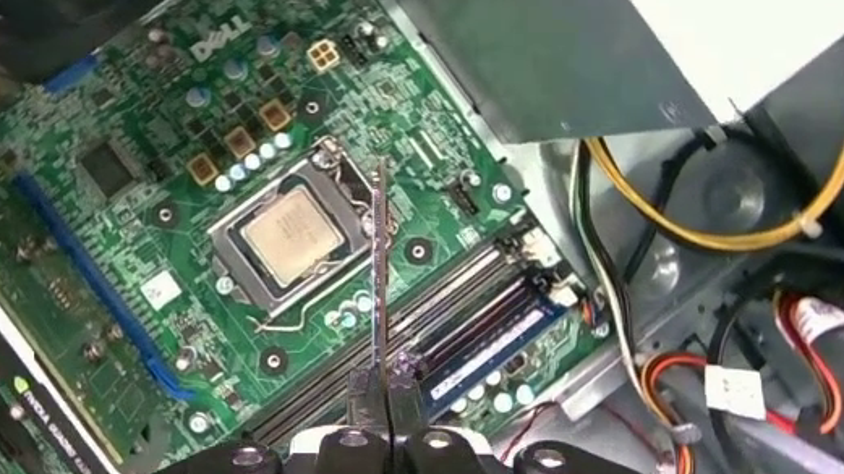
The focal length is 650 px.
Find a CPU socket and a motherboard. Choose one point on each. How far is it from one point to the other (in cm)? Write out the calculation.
CPU socket: at (292, 240), depth ≈ 26.1 cm
Motherboard: at (115, 249), depth ≈ 26.3 cm
Offset across the image ≈ 7.3 cm
Depth offset = 26.3 − 26.1 = 0.2 cm
Total distance = √(offset across the image² + depth offset²) = √(7.3² + 0.2²) = 7.3 cm
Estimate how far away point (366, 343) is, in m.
0.26
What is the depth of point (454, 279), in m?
0.27
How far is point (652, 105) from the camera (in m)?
0.15
